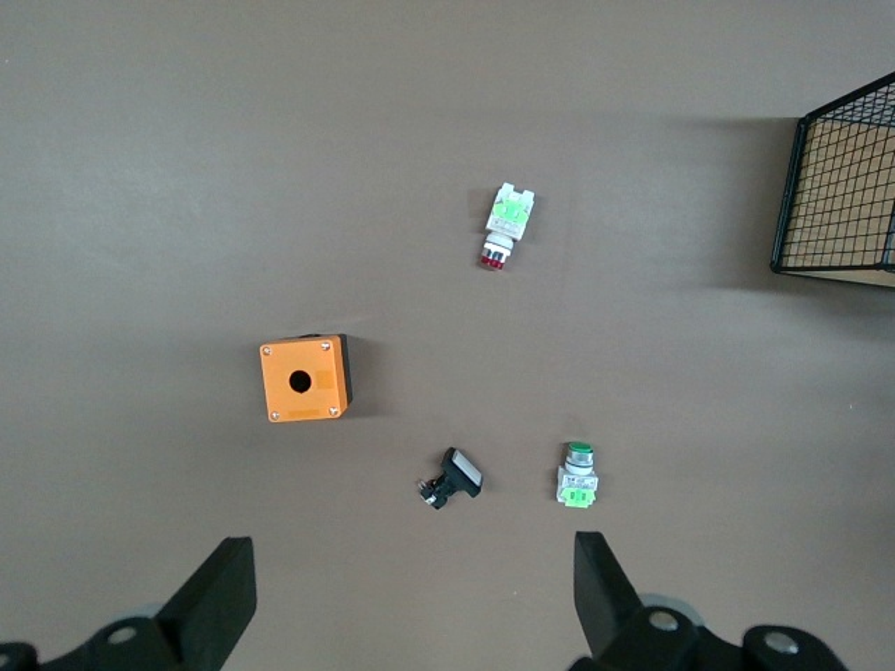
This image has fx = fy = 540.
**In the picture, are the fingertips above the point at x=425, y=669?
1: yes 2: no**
1

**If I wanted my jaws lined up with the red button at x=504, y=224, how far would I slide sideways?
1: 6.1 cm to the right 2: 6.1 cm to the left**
1

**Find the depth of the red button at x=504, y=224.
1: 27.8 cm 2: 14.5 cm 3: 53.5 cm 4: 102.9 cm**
3

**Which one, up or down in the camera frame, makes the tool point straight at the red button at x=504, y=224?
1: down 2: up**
2

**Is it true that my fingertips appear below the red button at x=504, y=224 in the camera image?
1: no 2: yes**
2

